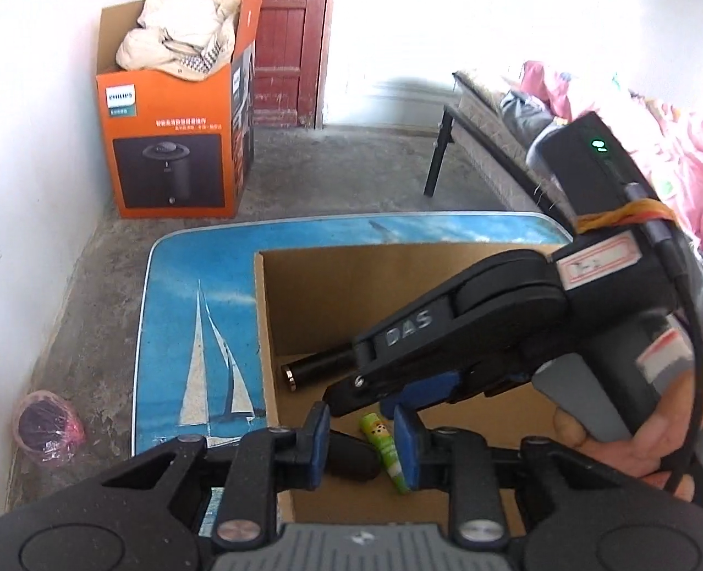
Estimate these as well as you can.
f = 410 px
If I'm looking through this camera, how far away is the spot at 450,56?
Approximately 181.0 cm
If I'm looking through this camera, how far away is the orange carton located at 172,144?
Approximately 112.5 cm
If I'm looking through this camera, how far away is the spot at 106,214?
Approximately 127.0 cm
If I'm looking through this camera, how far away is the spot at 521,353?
Approximately 15.7 cm
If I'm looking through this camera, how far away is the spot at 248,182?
Approximately 151.5 cm
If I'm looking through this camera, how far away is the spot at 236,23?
Approximately 95.1 cm
